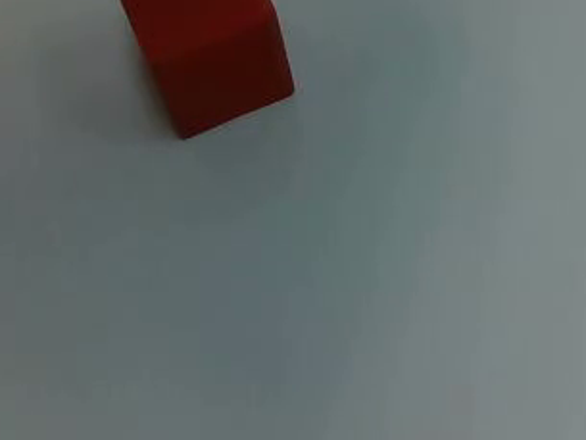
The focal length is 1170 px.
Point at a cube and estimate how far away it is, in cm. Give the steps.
Pixel: (196, 4)
Opposite edges: (144, 55), (272, 2)
Size in the image = sqrt((272 - 144)^2 + (55 - 2)^2) = 139 px
True size: about 4.9 cm
Distance from the camera = focal length * true size / size in the image = 1170 * 4.9 / 139 = 41.2 cm
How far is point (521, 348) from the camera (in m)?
0.402
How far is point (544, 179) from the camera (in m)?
0.432
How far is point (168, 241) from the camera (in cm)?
43.3
